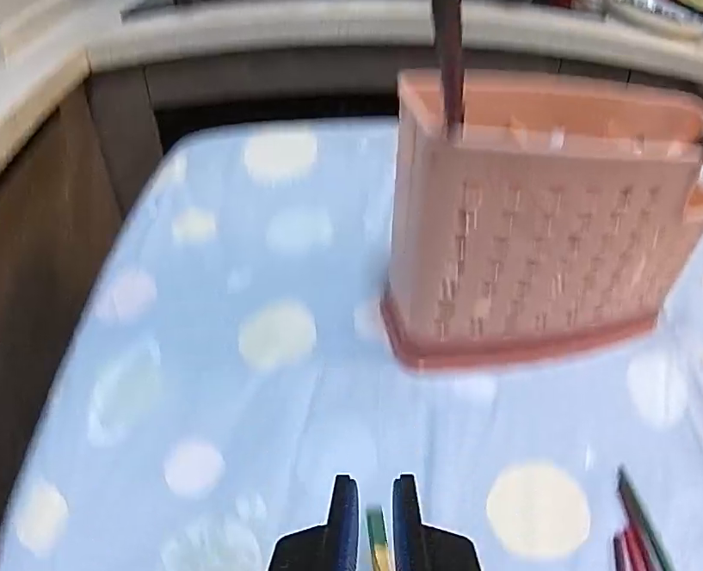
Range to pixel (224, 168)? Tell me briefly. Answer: 431 mm from the camera.
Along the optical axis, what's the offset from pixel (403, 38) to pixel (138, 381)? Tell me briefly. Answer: -370 mm, approximately.
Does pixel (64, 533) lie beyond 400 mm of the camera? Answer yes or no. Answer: no
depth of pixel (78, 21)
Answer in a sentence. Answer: That's 742 mm.
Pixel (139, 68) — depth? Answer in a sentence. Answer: Its depth is about 662 mm.
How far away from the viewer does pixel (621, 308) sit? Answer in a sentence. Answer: I'd estimate 283 mm.
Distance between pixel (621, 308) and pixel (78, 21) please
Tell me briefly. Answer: approx 910 mm
